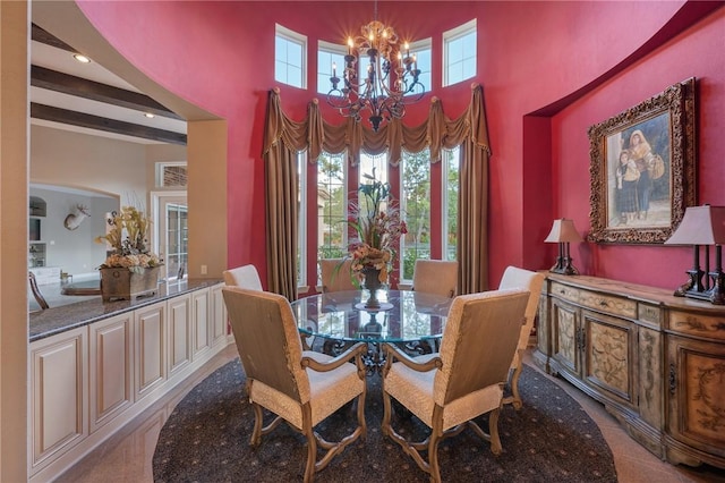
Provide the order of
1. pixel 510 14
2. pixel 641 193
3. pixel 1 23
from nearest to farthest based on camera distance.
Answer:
pixel 1 23 → pixel 641 193 → pixel 510 14

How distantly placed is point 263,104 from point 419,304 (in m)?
3.33

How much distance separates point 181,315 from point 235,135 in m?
2.21

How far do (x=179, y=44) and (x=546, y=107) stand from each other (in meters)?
3.90

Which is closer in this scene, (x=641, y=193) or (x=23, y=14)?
(x=23, y=14)

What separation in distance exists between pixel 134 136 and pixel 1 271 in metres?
5.51

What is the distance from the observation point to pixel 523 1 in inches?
146

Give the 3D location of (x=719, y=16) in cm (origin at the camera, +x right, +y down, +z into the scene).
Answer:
(230, -145, 201)

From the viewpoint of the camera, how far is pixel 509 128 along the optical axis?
12.8ft

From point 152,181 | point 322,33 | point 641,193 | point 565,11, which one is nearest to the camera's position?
point 641,193

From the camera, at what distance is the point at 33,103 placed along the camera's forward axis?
4625 mm

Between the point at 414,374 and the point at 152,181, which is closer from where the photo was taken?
the point at 414,374

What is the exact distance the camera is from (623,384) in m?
2.18

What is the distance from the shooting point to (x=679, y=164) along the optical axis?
2227mm

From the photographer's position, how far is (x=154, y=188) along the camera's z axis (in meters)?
6.41

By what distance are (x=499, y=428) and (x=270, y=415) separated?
1.67m

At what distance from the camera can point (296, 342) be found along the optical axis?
1591 mm

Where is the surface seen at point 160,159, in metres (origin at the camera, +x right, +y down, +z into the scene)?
(-4.27, -1.73, 6.59)

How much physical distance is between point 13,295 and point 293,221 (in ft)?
10.4

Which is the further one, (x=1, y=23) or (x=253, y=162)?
(x=253, y=162)

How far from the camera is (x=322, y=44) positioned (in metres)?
4.81

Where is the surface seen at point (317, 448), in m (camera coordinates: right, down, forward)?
(-0.28, 1.29, 1.95)

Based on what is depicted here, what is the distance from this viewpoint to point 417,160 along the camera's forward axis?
4816 mm
